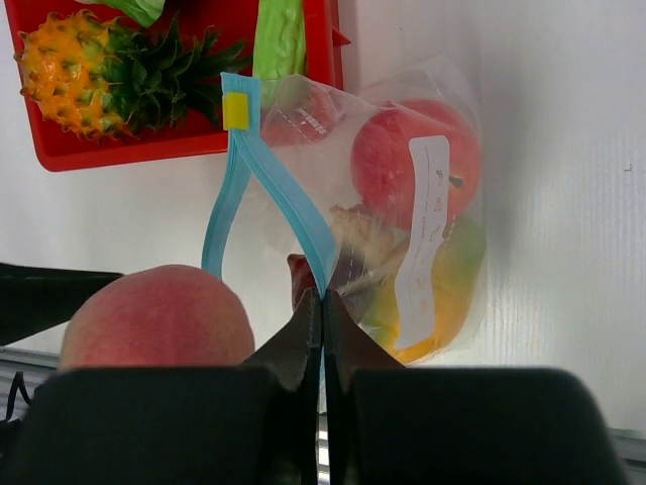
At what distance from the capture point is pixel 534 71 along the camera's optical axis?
0.861ft

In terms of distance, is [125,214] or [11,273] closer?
[11,273]

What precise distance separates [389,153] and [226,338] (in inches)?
4.89

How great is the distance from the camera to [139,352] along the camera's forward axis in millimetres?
126

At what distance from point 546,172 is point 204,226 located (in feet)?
0.996

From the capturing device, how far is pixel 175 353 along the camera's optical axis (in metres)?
0.130

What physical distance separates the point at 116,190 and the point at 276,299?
22.1 centimetres

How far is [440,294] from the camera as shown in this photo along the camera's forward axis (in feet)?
0.805

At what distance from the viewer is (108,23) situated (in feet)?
1.010

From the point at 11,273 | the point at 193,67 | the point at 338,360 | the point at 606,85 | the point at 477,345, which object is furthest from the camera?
the point at 477,345

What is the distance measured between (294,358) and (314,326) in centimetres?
2.2

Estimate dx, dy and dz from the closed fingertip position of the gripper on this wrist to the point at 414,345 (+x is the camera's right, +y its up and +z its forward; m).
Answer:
(0.053, -0.038, 0.084)

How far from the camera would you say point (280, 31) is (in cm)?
27.3

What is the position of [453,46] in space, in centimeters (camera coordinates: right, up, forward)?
(9.0, 14.2, 27.8)

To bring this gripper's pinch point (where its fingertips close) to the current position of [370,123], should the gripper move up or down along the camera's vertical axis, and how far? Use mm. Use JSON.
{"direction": "up", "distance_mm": 85}

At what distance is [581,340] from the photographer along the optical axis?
284 mm

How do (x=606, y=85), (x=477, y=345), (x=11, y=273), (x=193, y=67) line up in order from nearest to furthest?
(x=11, y=273) → (x=606, y=85) → (x=193, y=67) → (x=477, y=345)

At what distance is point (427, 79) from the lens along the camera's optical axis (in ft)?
0.940

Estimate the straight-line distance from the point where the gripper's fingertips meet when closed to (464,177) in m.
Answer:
0.133

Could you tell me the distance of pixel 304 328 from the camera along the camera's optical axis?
103mm

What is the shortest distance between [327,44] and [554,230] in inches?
7.83

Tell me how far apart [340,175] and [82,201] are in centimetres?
38.7

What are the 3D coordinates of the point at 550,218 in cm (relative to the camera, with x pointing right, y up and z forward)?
(15.8, 2.0, 27.7)

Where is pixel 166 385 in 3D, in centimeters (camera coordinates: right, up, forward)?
(-1.4, -1.2, 3.3)

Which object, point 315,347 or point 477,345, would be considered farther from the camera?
point 477,345

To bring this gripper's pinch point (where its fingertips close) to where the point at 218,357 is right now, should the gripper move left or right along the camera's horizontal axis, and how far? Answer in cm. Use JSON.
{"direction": "left", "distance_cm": 3.6}

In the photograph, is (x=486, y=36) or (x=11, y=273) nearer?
(x=11, y=273)
